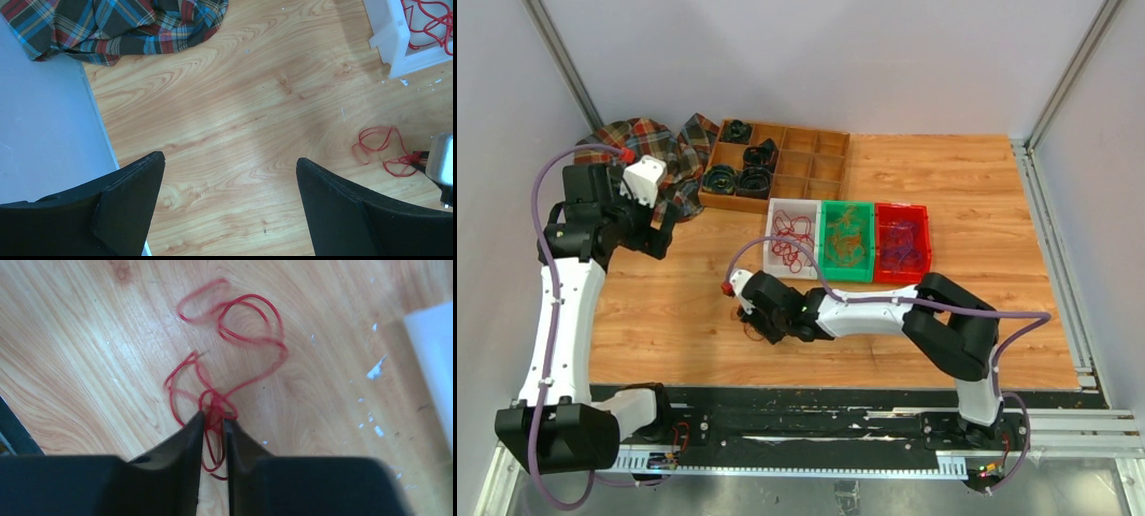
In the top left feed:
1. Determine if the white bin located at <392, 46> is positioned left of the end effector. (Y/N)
N
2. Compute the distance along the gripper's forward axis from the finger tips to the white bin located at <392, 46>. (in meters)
0.181 m in the pointing direction.
